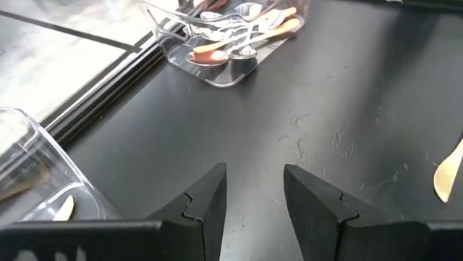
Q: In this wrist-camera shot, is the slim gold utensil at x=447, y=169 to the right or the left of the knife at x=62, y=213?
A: right
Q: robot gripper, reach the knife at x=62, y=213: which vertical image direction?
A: down
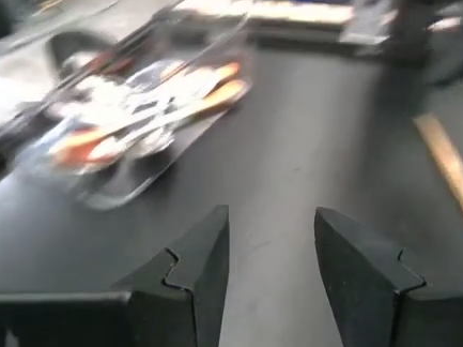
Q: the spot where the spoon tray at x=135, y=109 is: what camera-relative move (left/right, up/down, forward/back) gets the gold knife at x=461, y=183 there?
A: left by 27.9 cm; up by 6.9 cm; forward by 7.9 cm
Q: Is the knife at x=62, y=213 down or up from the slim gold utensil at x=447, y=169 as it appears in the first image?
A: down
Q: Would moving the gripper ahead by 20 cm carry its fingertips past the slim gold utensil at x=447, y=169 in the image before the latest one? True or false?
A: true
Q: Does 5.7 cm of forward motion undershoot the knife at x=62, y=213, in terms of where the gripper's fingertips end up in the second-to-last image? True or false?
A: true
